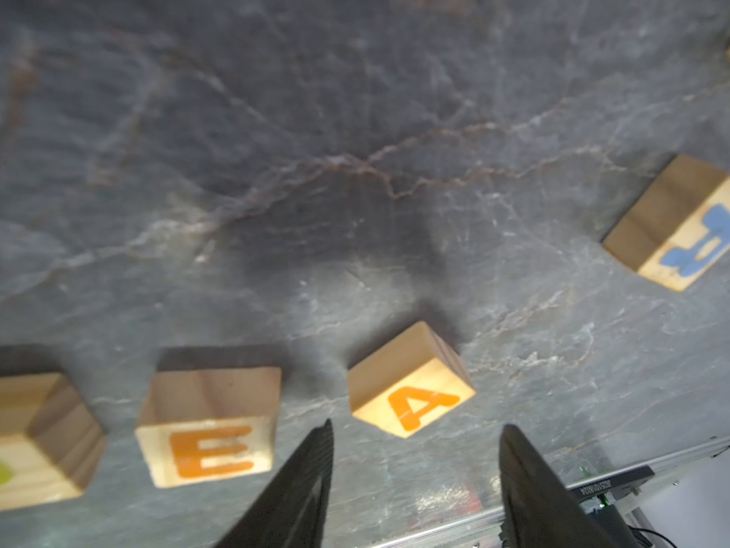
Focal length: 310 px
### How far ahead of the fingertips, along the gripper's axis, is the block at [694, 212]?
1.3 centimetres

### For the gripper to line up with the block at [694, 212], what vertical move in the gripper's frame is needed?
up 6.5 centimetres

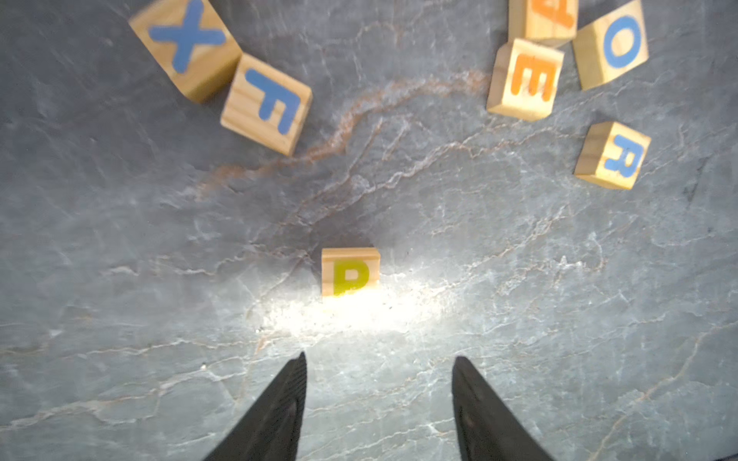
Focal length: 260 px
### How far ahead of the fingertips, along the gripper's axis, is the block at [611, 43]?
10.1 centimetres

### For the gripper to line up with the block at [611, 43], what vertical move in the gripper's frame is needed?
up 10.8 centimetres

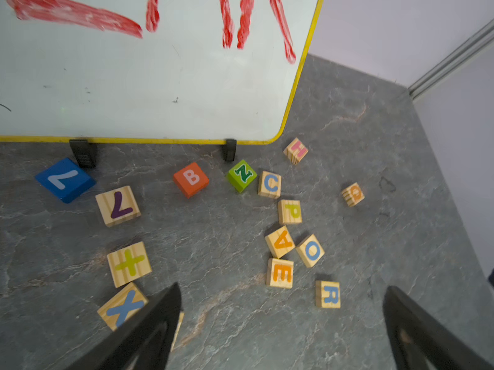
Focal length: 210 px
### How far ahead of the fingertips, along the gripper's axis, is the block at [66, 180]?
11.5 centimetres

